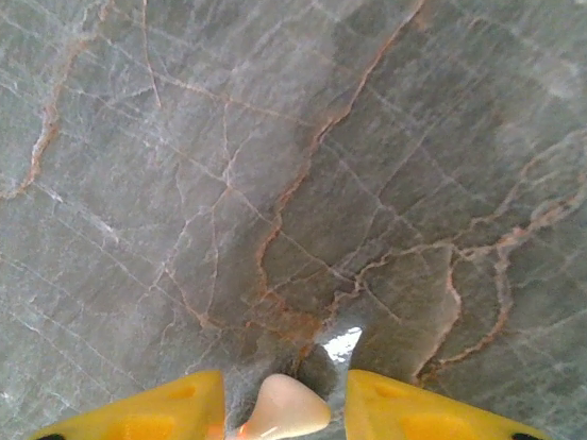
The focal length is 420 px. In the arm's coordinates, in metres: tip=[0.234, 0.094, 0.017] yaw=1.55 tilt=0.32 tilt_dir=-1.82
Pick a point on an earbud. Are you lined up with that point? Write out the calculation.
Earbud: at (287, 411)
Where the gripper would land: (285, 389)
Offset right in the image ≈ 0.002 m
Offset up in the image ≈ -0.003 m
Image right, in the arm's axes = (cos(yaw), sin(yaw)) = (cos(1.55), sin(1.55)) = (0.021, 1.000)
Image up, in the arm's axes = (-sin(yaw), cos(yaw)) = (-1.000, 0.021)
Move = offset right × image right + offset up × image up = 0.002 × (0.021, 1.000) + (-0.003) × (-1.000, 0.021) = (0.003, 0.002) m
Goal = tip + move = (0.234, 0.094) + (0.003, 0.002) = (0.237, 0.096) m
Length of the move = √(0.003² + 0.002²) = 0.004 m
Lined up (within 0.02 m)? 0.004 < 0.02, so yes
